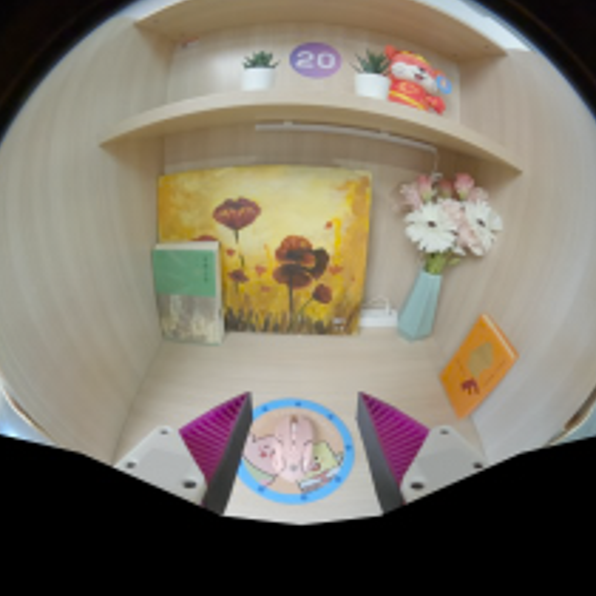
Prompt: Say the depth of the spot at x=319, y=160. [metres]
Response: About 0.494 metres.

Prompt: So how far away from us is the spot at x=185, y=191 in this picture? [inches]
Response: About 19.3 inches.

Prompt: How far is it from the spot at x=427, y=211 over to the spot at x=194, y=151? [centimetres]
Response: About 53.6 centimetres.

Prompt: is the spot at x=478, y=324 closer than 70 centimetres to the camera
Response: Yes.

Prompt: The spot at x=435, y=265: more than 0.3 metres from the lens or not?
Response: Yes.

